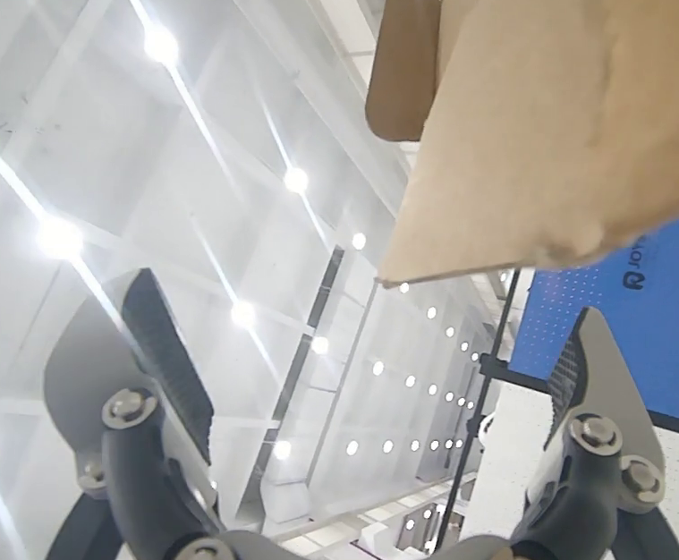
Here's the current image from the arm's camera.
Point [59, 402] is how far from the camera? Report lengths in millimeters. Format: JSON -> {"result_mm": 87}
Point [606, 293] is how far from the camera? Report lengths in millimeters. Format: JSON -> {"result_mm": 1886}
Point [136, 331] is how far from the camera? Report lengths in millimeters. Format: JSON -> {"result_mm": 98}
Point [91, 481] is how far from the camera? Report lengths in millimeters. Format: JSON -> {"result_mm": 79}
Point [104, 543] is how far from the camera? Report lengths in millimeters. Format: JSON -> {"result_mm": 75}
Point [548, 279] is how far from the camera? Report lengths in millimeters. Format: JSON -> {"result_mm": 2004}
